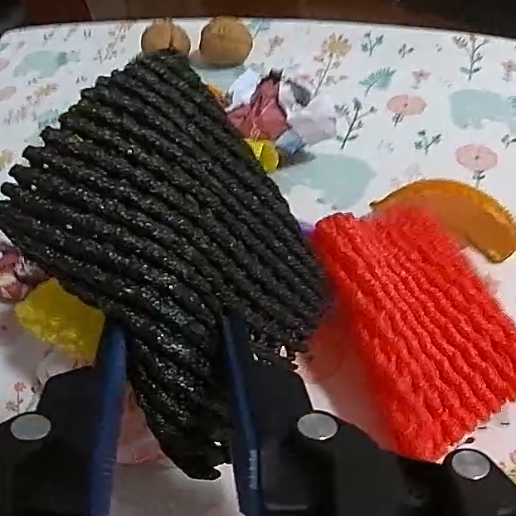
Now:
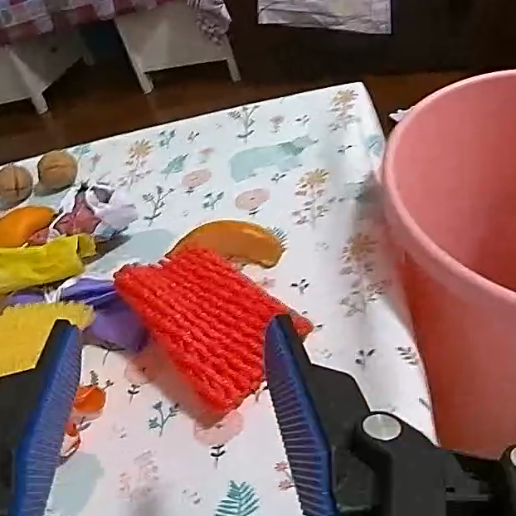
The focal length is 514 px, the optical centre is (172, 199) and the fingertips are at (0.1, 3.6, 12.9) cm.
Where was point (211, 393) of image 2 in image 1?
[412, 437]
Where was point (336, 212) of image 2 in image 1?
out of view
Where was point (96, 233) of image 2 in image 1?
[280, 143]
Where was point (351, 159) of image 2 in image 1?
out of view
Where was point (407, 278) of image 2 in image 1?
out of view
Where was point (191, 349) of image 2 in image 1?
[404, 368]
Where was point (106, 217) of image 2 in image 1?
[299, 126]
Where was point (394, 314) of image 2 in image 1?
out of view
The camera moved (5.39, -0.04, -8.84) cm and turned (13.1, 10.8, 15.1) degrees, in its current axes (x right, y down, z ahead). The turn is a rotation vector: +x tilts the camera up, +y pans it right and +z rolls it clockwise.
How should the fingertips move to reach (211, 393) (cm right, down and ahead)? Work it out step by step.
Match in image 1: (412, 437)
Lens distortion: too large to triangulate
Depth ≈ 21.5 cm
Right of the camera ≈ 1.8 cm
Down from the camera ≈ 8.6 cm
Offset = (right, down, depth) - fingertips = (1.8, 8.6, 21.5) - (0.1, 3.6, 12.9) = (1.7, 5.0, 8.6) cm
Between the fingers? no
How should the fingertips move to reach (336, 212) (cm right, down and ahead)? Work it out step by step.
Match in image 1: out of view, so can't triangulate
Depth ≈ 30.2 cm
Right of the camera ≈ 10.0 cm
Down from the camera ≈ 0.8 cm
Offset = (right, down, depth) - fingertips = (10.0, 0.8, 30.2) - (0.1, 3.6, 12.9) = (9.9, -2.8, 17.3) cm
Between the fingers? no
